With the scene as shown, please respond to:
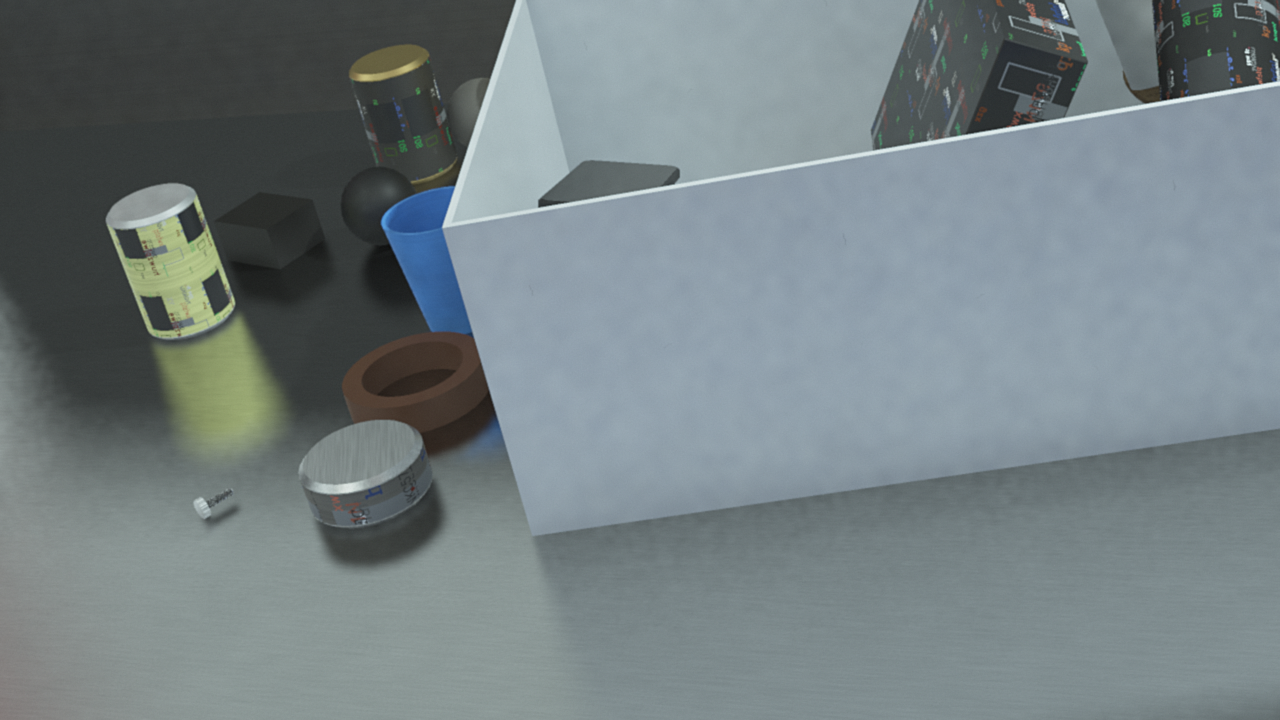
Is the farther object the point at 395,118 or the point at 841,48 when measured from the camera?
the point at 395,118

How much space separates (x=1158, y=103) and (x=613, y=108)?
21.21 inches

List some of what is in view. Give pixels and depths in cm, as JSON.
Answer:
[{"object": "can", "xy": [171, 261], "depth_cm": 153.3}, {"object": "bolt", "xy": [208, 504], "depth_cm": 131.5}]

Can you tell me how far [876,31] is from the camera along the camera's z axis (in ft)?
4.74

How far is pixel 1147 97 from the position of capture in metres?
1.35

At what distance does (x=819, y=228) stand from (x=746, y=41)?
39.9cm

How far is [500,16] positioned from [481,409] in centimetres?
79.8

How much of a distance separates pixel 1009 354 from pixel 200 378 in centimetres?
67.5

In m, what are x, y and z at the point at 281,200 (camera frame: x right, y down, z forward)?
(-0.314, -0.140, 1.680)

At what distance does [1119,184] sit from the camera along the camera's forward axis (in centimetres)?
106.9

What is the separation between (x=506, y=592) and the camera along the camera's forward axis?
3.822ft

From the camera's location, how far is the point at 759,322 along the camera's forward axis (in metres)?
1.13

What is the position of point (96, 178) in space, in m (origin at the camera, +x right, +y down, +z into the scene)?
(-0.549, -0.183, 1.939)

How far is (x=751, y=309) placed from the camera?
112.1 centimetres

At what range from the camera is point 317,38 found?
214.9 cm

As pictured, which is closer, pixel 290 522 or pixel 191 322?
pixel 290 522

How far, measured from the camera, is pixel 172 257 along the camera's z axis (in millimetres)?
1532

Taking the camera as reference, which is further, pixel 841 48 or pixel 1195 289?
pixel 841 48
